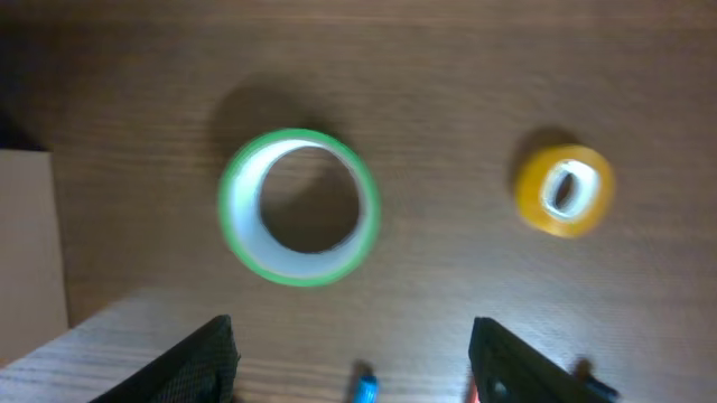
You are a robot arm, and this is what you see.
Estimate the distance between the camera and pixel column 62, row 287. Report lengths in inches.
=> In camera coordinates, pixel column 62, row 287 has a depth of 10.6 inches.
Please tell me the depth of pixel column 161, row 185 as seen from the camera. Report lengths in inches.
=> From the lens, pixel column 161, row 185 is about 10.2 inches away.
What depth does the camera see pixel column 348, row 274 at in inches?
=> Relative to the camera, pixel column 348, row 274 sits at a depth of 10.2 inches.
depth from camera for pixel column 512, row 263
Report lengths in inches.
=> The photo places pixel column 512, row 263 at a depth of 10.1 inches.
